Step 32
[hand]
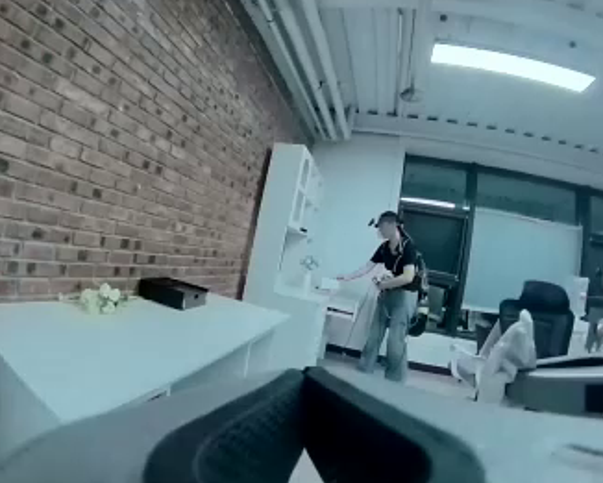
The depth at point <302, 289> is 7.8 feet.
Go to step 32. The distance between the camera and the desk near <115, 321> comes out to 2.7 feet.
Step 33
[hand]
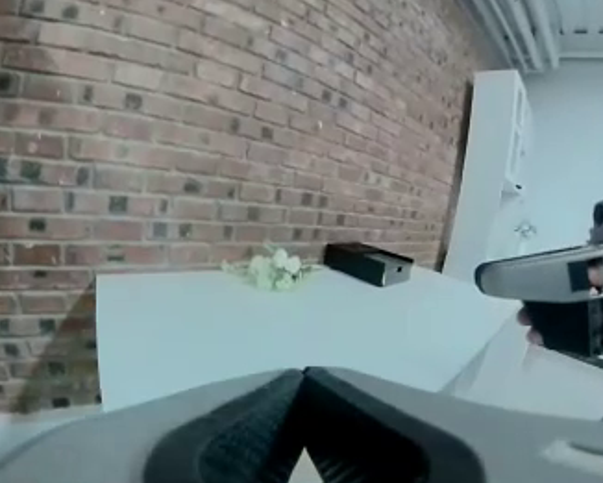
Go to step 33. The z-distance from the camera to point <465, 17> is 4.4 feet.
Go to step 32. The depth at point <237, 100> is 5.4 feet.
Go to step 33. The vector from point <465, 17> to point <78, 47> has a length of 6.8 feet.
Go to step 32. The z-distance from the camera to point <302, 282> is 8.3 feet.
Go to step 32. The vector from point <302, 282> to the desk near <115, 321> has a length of 6.0 feet.
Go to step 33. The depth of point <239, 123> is 2.3 feet.
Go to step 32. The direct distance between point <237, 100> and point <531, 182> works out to 12.3 feet.
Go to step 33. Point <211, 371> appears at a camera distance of 1.2 feet.
